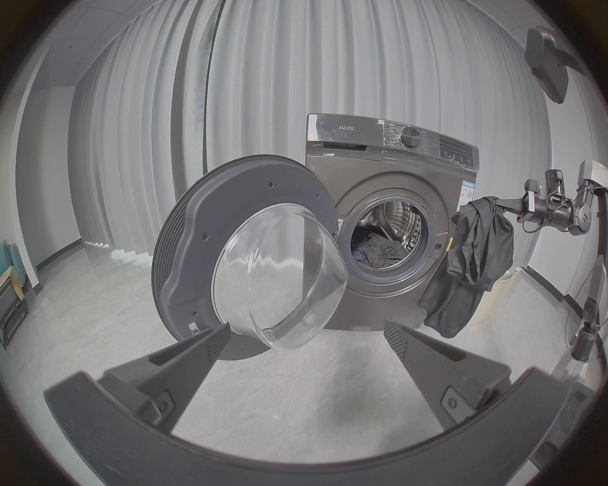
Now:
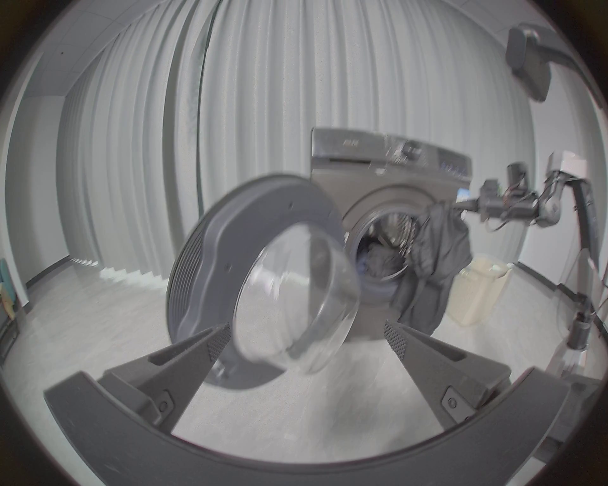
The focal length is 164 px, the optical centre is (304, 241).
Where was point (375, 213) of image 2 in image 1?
[372, 200]
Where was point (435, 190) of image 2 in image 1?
[436, 180]
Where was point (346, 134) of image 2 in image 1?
[342, 119]
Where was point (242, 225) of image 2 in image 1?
[220, 199]
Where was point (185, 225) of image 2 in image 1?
[191, 210]
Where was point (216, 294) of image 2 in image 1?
[194, 261]
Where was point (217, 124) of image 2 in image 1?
[223, 112]
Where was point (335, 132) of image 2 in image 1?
[330, 117]
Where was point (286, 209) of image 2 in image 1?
[267, 187]
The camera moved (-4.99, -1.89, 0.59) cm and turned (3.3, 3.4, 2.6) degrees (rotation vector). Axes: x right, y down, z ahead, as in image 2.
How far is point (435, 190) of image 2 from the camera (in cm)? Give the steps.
In image 1: (436, 180)
Lens distortion: too large to triangulate
Estimated depth ~ 43.7 cm
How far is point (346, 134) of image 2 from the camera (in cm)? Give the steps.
In image 1: (342, 119)
Lens distortion: too large to triangulate
Estimated depth ~ 40.0 cm
